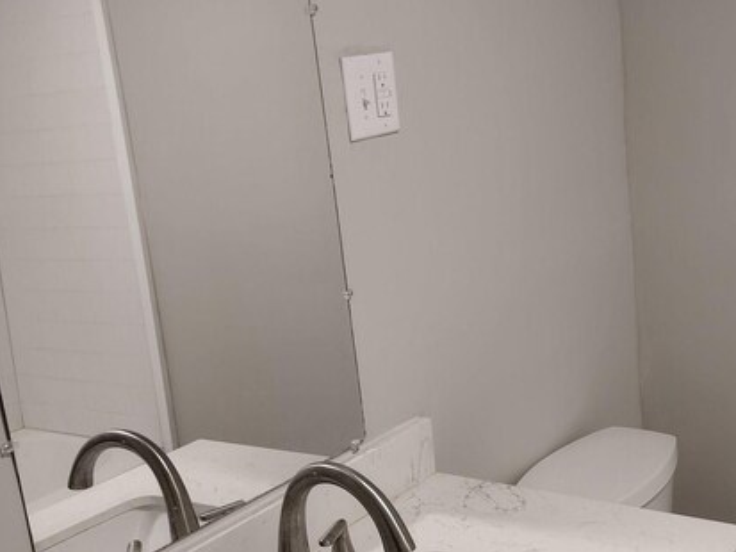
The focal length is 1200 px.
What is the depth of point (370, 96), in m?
1.740
